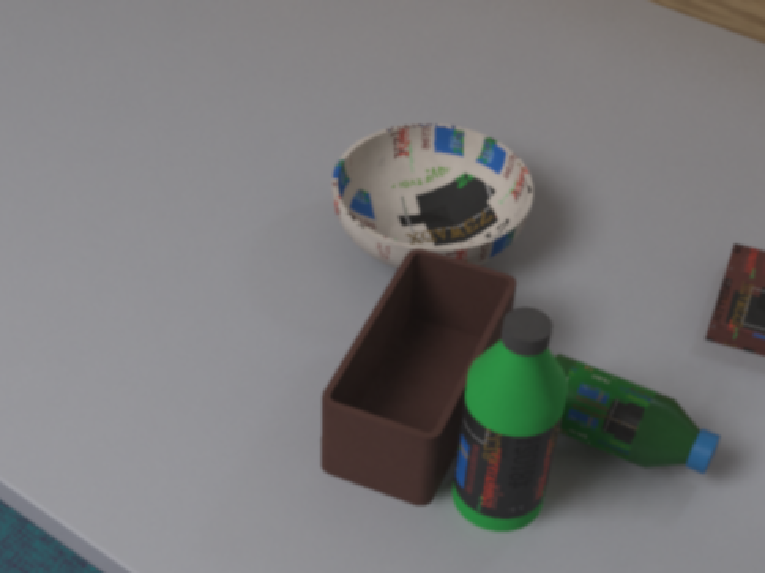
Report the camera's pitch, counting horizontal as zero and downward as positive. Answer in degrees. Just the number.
43
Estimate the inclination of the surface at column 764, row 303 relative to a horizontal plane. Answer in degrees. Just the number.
0
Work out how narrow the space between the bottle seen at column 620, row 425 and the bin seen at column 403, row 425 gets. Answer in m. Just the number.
0.041
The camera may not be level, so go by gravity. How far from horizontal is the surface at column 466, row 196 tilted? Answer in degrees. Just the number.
37
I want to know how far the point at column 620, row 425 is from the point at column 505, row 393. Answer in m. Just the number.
0.140
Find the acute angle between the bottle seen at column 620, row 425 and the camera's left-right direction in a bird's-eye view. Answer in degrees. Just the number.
28
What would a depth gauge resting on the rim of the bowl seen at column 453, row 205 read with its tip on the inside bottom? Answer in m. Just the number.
0.059
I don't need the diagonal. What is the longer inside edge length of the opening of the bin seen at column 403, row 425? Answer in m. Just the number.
0.166
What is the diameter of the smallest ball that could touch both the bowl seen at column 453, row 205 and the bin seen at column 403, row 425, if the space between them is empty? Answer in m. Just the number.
0.013
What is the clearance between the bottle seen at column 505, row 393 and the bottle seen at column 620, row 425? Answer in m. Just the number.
0.030
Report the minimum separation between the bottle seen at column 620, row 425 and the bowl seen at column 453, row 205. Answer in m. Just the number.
0.112
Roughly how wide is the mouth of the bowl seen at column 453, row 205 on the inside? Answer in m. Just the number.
0.155
